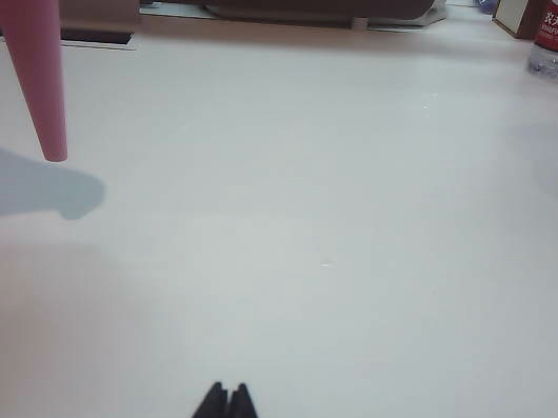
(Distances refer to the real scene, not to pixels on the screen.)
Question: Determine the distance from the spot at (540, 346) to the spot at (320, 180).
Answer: 7.7 in

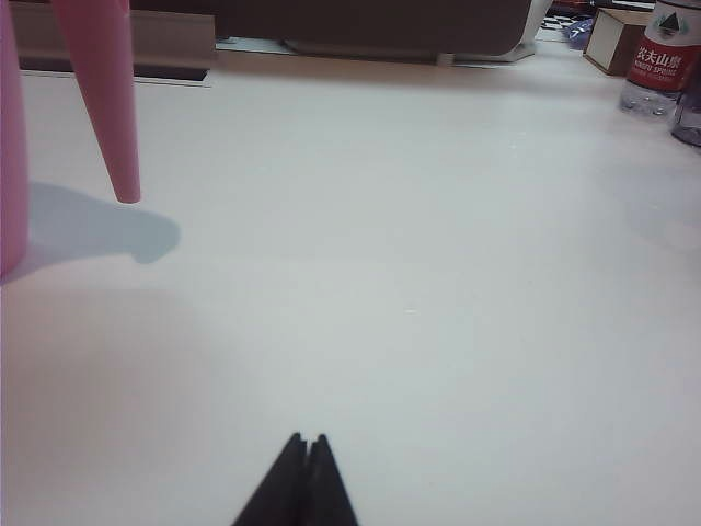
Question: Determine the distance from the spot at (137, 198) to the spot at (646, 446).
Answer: 12.0 in

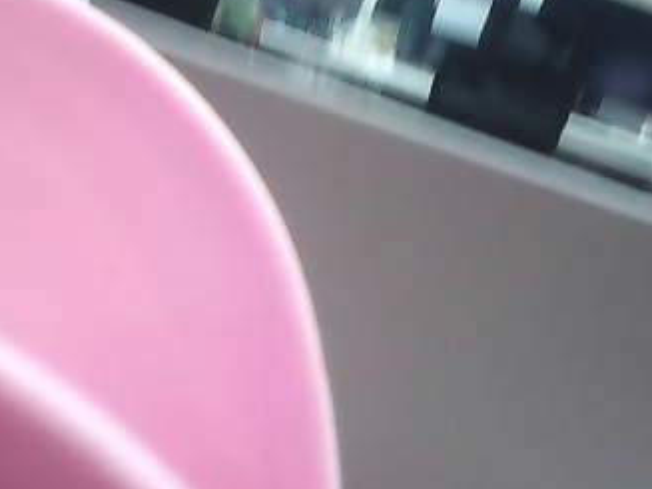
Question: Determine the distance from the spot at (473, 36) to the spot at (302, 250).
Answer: 120.3 in

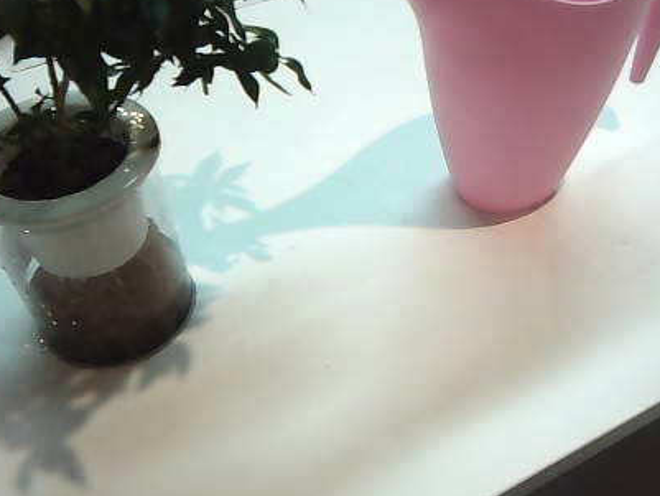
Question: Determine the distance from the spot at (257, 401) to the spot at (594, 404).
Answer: 8.1 in

